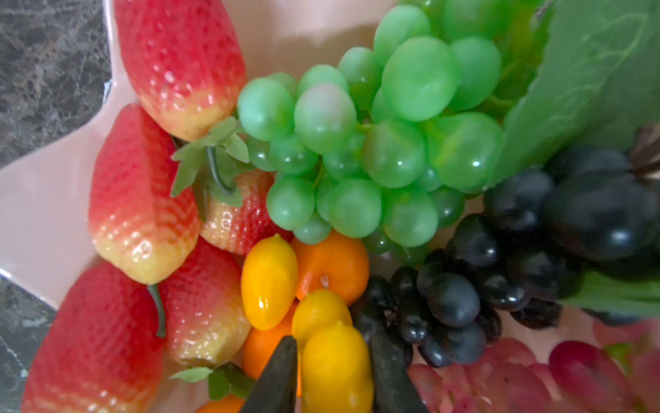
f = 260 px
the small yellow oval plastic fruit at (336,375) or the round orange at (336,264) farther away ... round orange
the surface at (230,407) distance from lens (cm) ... 10
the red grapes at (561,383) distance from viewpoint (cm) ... 8
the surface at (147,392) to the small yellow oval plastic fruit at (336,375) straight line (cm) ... 7
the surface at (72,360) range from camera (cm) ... 9
